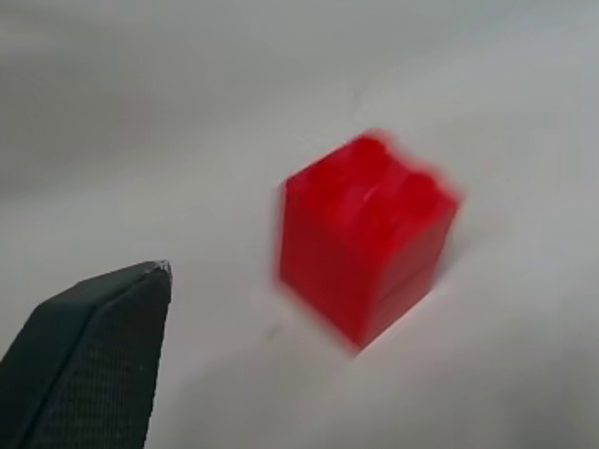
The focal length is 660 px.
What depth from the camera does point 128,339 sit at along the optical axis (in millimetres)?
84

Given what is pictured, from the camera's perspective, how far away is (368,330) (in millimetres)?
157

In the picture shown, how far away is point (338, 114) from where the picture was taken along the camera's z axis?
216 mm

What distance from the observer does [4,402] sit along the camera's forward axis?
0.06 m

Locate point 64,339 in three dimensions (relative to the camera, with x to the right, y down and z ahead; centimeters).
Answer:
(-2.4, 1.2, 7.1)

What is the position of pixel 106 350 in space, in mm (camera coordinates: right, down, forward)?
(-22, 14, 77)

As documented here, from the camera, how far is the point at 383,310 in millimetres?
157

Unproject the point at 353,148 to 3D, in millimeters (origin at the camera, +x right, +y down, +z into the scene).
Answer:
(13, -18, 159)

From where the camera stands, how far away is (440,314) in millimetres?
171

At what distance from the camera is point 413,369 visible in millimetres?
160

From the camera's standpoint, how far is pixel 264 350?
0.16 metres

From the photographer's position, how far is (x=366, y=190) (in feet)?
0.50
